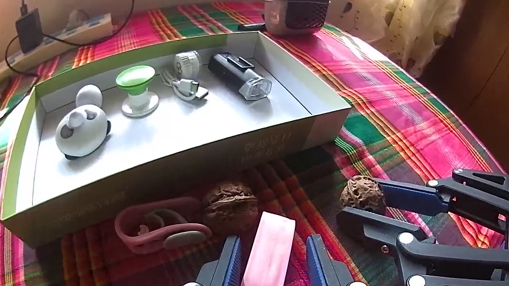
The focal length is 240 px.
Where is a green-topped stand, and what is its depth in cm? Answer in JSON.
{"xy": [136, 89], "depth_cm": 15.6}
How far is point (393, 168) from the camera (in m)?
0.190
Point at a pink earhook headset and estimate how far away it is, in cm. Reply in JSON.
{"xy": [154, 227], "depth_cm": 11.2}
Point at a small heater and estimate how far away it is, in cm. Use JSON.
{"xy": [299, 2], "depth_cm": 27.7}
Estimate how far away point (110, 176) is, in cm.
9.7
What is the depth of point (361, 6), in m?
0.584
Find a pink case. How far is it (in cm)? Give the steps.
Location: (268, 263)
Edge pixels: (248, 259), (287, 269)
Span in the image = √((287 - 248)² + (269 - 259)²) = 40 px
True span ≈ 1.8 cm
Distance = focal length × true span / span in the image = 240 × 1.8 / 40 = 10.8 cm
